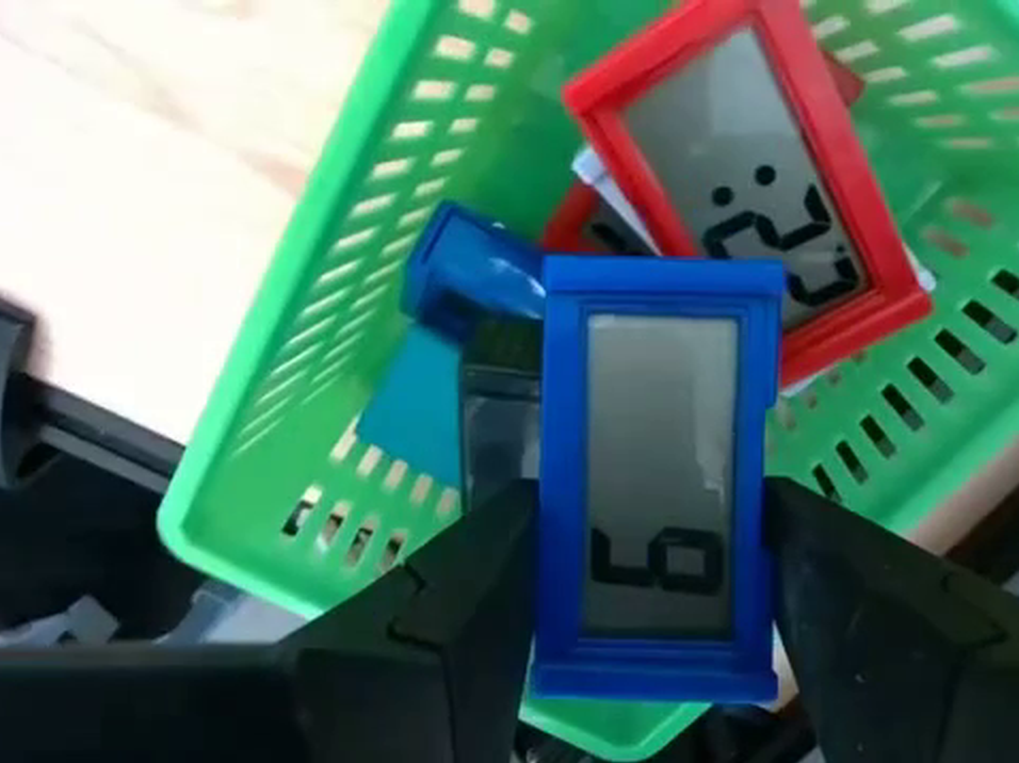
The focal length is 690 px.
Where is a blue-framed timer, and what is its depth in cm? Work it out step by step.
Position in the image: (659, 322)
Opposite edges: (653, 698), (663, 261)
Apparent span = √((663 - 653)² + (698 - 261)²) = 437 px
True span ≈ 6.2 cm
Distance = focal length × true span / apparent span = 690 × 6.2 / 437 = 9.8 cm
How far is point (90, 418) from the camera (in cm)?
19.1
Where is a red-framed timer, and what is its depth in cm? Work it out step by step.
Position in the image: (708, 105)
Opposite edges: (655, 241), (854, 132)
Apparent span = √((854 - 655)² + (241 - 132)²) = 227 px
True span ≈ 3.4 cm
Distance = focal length × true span / apparent span = 690 × 3.4 / 227 = 10.3 cm
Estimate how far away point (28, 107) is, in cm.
15.1
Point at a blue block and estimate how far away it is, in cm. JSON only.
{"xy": [410, 418], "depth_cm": 15.7}
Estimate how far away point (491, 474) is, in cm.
13.1
